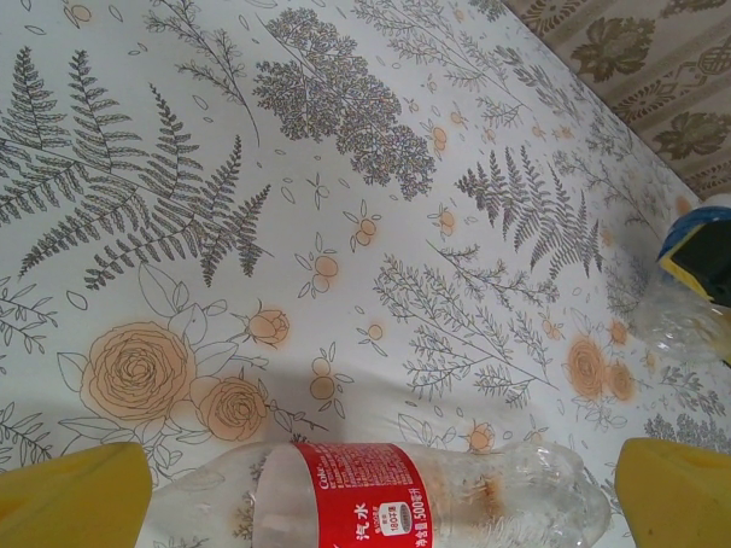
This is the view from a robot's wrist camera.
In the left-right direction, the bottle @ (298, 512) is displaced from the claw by 1 inch to the left.
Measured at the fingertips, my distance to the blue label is 14 inches.
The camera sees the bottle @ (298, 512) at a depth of 6 inches.
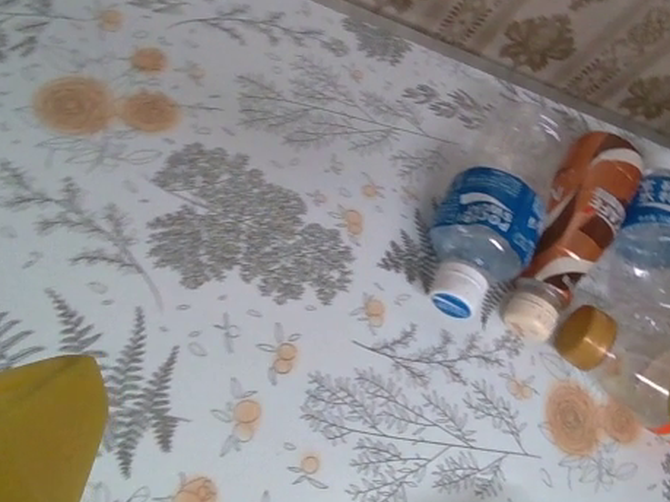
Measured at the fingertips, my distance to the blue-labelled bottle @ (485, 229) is 10 inches.
